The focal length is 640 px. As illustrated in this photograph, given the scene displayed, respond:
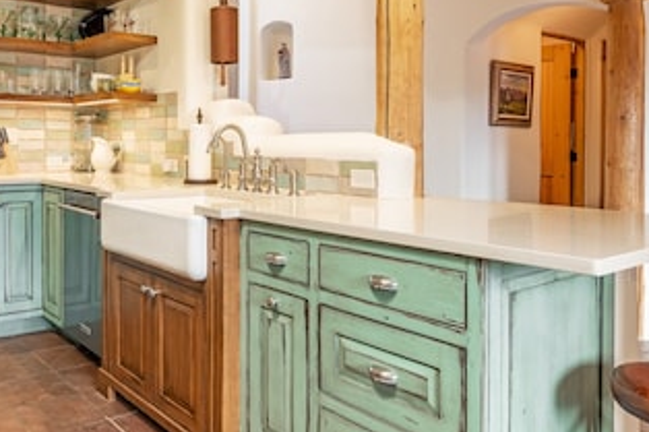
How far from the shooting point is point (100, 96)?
3491mm

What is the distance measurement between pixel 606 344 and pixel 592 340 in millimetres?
60

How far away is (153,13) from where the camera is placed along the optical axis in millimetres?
3502

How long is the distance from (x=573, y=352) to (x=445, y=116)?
3305 mm

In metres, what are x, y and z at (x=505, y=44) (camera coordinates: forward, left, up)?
(5.25, -1.38, 1.37)

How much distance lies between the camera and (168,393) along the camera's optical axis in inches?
88.8

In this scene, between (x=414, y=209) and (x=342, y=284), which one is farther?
(x=414, y=209)

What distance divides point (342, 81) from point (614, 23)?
5.34ft

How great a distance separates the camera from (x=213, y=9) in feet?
10.6

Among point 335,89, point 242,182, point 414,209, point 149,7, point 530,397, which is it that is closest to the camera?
point 530,397

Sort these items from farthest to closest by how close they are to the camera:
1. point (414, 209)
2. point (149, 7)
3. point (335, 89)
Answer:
point (335, 89), point (149, 7), point (414, 209)

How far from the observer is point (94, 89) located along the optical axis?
12.0ft

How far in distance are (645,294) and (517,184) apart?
188 cm

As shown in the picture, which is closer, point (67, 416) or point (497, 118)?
point (67, 416)

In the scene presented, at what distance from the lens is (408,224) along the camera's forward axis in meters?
1.70

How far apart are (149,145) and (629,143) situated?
8.71 feet

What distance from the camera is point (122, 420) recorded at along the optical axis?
2.45 meters

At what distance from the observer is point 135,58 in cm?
366

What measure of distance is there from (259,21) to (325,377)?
12.5ft

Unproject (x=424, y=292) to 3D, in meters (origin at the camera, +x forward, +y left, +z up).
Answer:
(1.54, -0.21, -0.17)

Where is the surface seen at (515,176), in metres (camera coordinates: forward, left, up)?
(5.61, -1.52, 0.35)

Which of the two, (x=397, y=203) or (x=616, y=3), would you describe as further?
(x=616, y=3)

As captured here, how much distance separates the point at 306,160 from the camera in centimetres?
268
